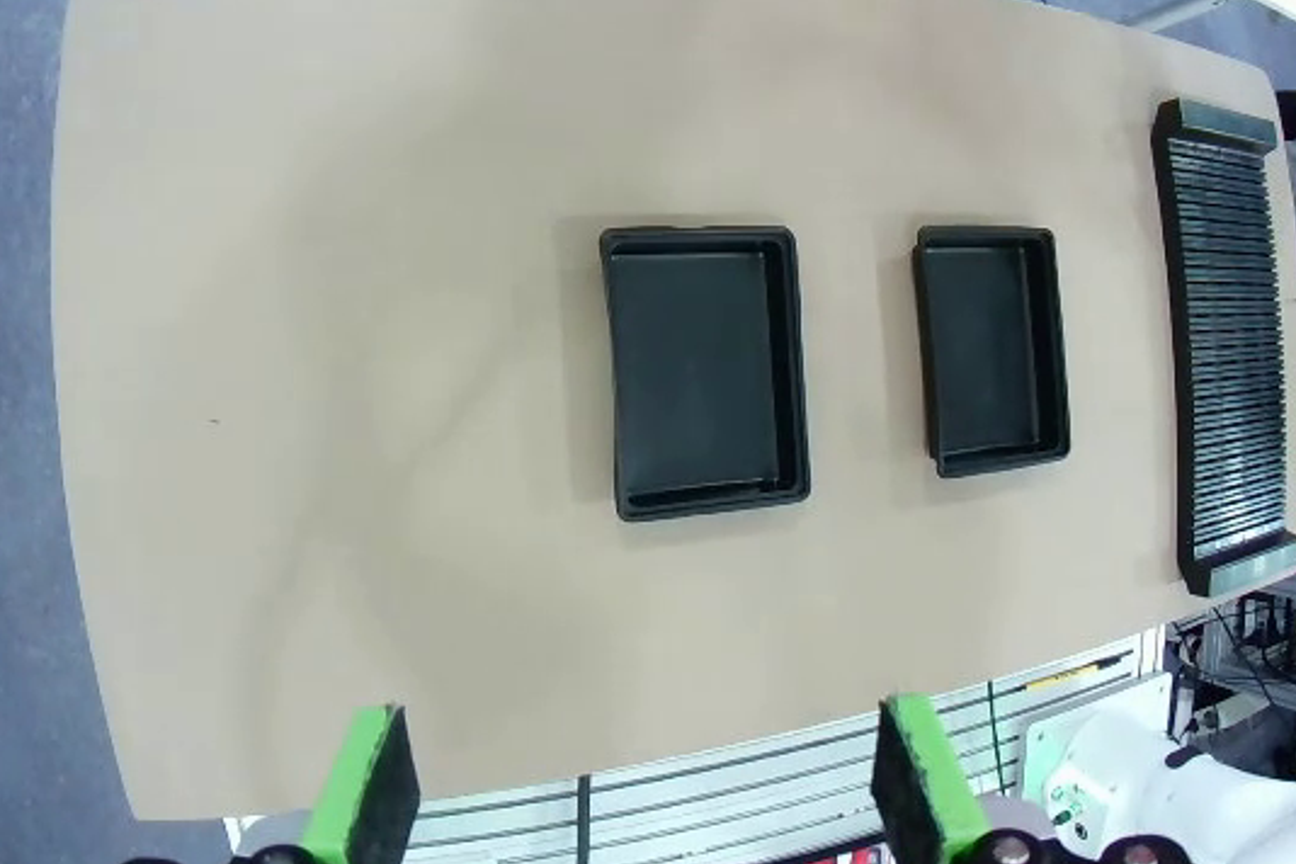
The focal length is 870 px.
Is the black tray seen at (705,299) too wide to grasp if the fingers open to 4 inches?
yes

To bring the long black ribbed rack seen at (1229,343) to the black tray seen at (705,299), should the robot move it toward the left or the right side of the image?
left

